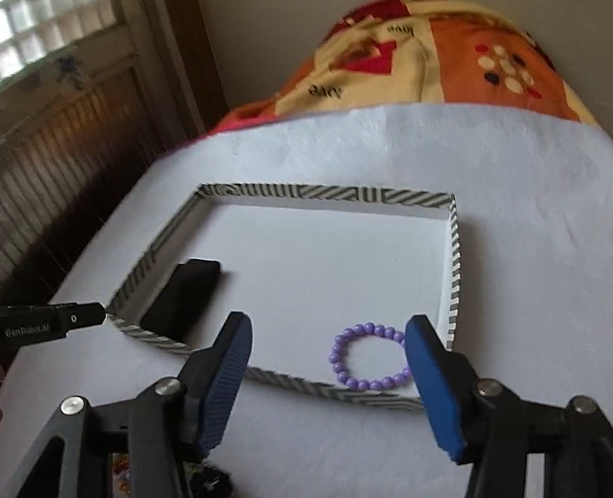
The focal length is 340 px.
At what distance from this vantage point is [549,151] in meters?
0.35

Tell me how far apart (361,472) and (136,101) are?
0.76 metres

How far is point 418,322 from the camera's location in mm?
109

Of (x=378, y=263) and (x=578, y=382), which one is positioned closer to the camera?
(x=578, y=382)

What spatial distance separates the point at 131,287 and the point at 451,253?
1.120 ft

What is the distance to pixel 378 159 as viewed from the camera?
411 millimetres

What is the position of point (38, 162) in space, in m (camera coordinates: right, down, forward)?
(-0.462, -0.139, 0.433)

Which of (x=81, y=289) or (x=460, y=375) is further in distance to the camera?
(x=81, y=289)

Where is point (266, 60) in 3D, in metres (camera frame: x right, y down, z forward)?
(-0.104, -0.466, 0.751)

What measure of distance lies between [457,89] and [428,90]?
0.04 m

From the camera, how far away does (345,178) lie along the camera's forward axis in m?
0.41

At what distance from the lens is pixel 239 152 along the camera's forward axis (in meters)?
0.49

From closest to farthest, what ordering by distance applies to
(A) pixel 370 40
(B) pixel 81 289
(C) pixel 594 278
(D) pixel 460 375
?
(D) pixel 460 375 < (C) pixel 594 278 < (B) pixel 81 289 < (A) pixel 370 40

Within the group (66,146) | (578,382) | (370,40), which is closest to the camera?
(578,382)

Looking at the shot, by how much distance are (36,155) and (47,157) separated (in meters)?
0.03

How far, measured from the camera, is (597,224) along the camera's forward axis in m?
0.30

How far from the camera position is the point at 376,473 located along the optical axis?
19.8 cm

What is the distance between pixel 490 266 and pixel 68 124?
2.257ft

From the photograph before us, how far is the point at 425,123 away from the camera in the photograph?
1.353 feet

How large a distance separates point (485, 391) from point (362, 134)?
41.3cm

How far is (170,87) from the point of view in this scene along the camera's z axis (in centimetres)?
71.3

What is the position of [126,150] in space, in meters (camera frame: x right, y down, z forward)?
(-0.387, -0.205, 0.633)
